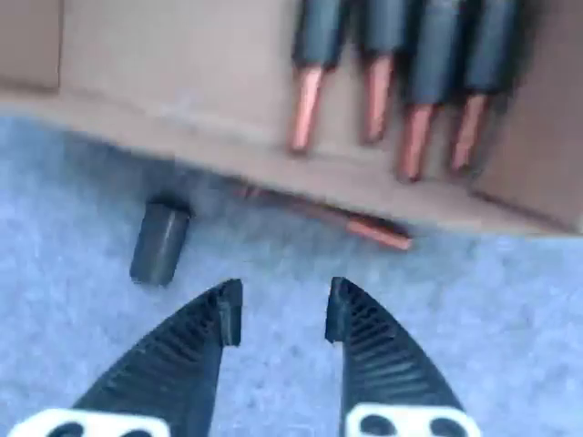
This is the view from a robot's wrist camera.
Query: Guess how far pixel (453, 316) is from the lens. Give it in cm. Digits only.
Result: 17.0
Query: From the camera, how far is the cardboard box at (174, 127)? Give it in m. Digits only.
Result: 0.160
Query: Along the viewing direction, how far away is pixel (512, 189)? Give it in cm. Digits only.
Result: 13.3
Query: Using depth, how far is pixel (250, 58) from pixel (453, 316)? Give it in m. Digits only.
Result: 0.133
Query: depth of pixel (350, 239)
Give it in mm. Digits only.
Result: 170
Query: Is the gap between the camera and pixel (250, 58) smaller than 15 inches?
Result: Yes
